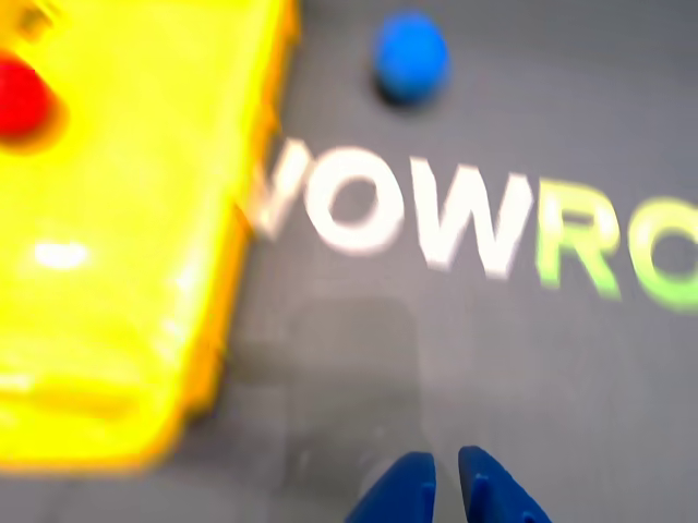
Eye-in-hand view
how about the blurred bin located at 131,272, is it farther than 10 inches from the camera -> Nope
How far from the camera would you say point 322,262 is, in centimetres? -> The camera is separated from point 322,262 by 17.2 centimetres.
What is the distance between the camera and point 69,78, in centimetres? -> Seen from the camera, point 69,78 lies at a depth of 19.6 centimetres.
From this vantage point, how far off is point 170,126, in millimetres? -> Relative to the camera, point 170,126 sits at a depth of 189 millimetres.
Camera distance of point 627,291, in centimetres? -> The depth of point 627,291 is 16.8 centimetres.
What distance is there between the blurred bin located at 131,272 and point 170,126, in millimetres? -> The real-world distance between the blurred bin located at 131,272 and point 170,126 is approximately 76 millimetres.
